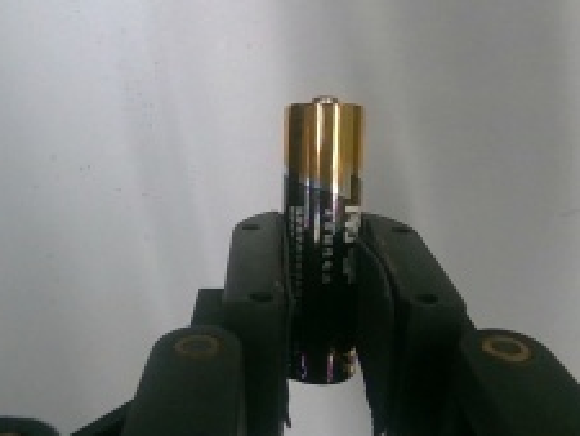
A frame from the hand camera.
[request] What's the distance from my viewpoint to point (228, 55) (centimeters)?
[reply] About 17.7 cm.
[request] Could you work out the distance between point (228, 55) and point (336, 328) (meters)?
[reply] Looks like 0.106 m.
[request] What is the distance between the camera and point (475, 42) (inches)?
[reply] The camera is 7.2 in from point (475, 42).
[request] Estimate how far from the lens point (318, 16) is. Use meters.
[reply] Roughly 0.178 m.
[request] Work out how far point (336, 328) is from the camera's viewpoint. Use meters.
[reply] Roughly 0.103 m.
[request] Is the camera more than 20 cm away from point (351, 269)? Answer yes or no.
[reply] no
